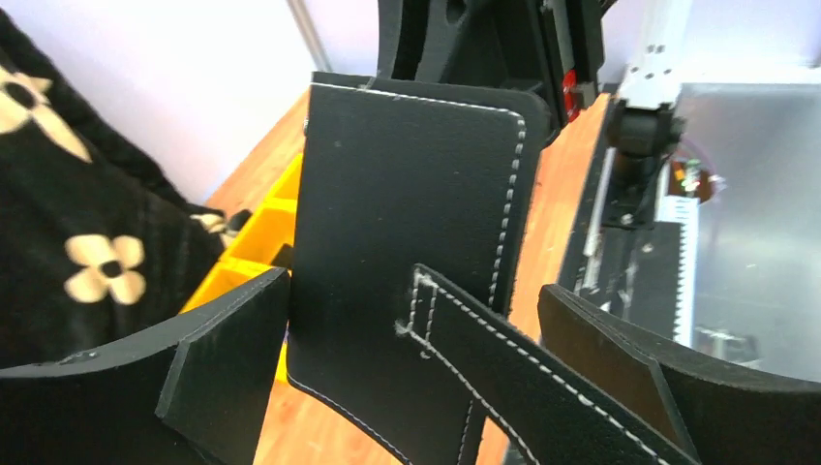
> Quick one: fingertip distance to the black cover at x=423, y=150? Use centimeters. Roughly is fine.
approximately 6 centimeters
